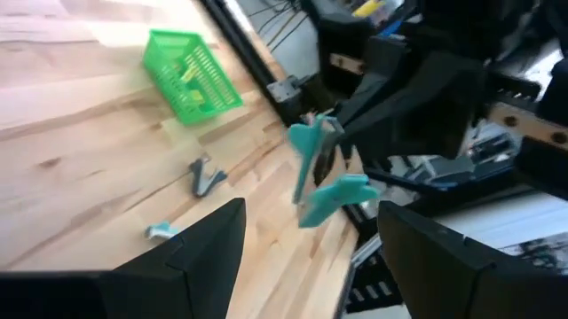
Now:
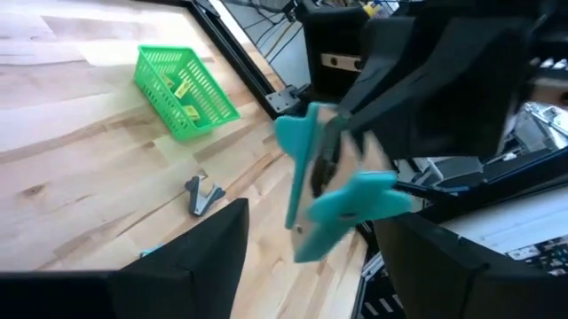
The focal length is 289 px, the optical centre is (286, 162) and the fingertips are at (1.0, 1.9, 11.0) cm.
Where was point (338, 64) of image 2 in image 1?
[344, 64]
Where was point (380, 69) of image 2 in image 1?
[375, 83]
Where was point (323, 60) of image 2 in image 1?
[331, 59]
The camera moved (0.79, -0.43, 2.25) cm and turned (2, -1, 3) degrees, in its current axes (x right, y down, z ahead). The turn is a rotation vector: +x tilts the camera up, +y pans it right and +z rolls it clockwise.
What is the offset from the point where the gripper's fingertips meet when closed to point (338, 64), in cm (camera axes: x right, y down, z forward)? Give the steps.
Same point in image 1: (344, 64)
Lens distortion: small
Corrected for the turn = (344, 64) rotated by (-2, 1, -3) degrees = (344, 72)
Disparity in y = 72 - 64 = 8 px, too small to triangulate
Estimated depth ≈ 18.4 cm
Right of the camera = (x - centre x) · depth / focal length = (338 - 286) · 18.4 / 289 = 3.3 cm
Down from the camera = (y - centre y) · depth / focal length = (64 - 162) · 18.4 / 289 = -6.2 cm
From the fingertips = (right, down, depth) - fingertips = (3.3, -6.2, 18.4) - (1.0, 1.9, 11.0) = (2.3, -8.1, 7.4) cm
Between the fingers? no
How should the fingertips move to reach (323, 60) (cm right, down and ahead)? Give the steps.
Same point in image 1: (331, 59)
Lens distortion: small
Corrected for the turn = (331, 59) rotated by (-2, 1, -3) degrees = (330, 68)
Disparity in y = 68 - 60 = 8 px, too small to triangulate
Estimated depth ≈ 19.2 cm
Right of the camera = (x - centre x) · depth / focal length = (323 - 286) · 19.2 / 289 = 2.5 cm
Down from the camera = (y - centre y) · depth / focal length = (60 - 162) · 19.2 / 289 = -6.8 cm
From the fingertips = (right, down, depth) - fingertips = (2.5, -6.8, 19.2) - (1.0, 1.9, 11.0) = (1.5, -8.7, 8.2) cm
Between the fingers? no
